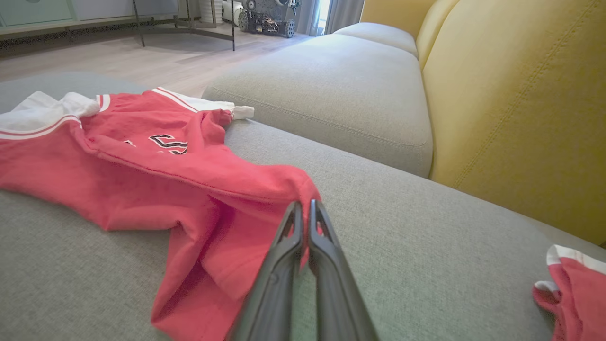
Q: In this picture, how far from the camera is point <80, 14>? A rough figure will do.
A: 1.57 metres.
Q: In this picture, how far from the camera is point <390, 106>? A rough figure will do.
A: 0.53 metres.
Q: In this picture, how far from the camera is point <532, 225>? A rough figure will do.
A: 0.28 metres.
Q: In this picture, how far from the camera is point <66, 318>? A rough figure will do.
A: 0.13 metres.
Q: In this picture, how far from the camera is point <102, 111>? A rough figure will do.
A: 0.27 metres.
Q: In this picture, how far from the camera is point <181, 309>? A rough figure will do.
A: 0.13 metres.
